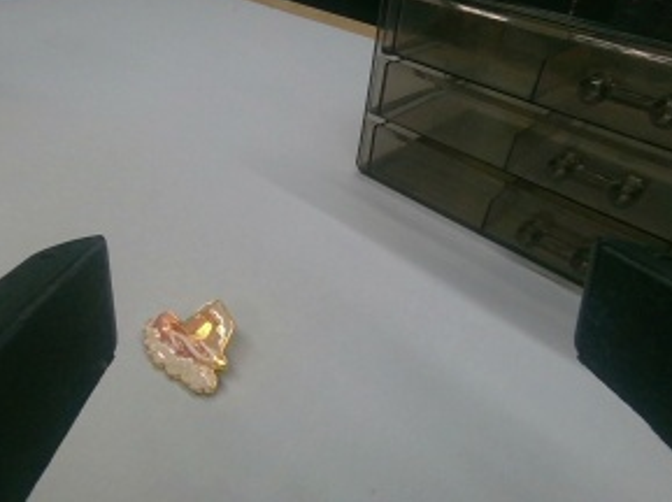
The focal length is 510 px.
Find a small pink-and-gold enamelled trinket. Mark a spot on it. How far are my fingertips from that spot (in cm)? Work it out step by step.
Where the fingertips would meet: pixel (327, 252), depth ≈ 11.2 cm
Small pink-and-gold enamelled trinket: pixel (194, 347), depth ≈ 17.6 cm
Forward = object depth − fingertip depth = 17.6 − 11.2 = 6.4 cm
Right of the fingertips ≈ -4.1 cm
Down from the fingertips ≈ 3.7 cm
Distance = √(forward² + right² + down²) = √(6.4² + (-4.1)² + 3.7²) = 8.5 cm
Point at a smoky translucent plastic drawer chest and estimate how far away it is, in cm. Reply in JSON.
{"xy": [596, 133], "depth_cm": 19.6}
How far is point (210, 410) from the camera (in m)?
0.166
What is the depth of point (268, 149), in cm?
30.9
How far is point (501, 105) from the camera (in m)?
0.220
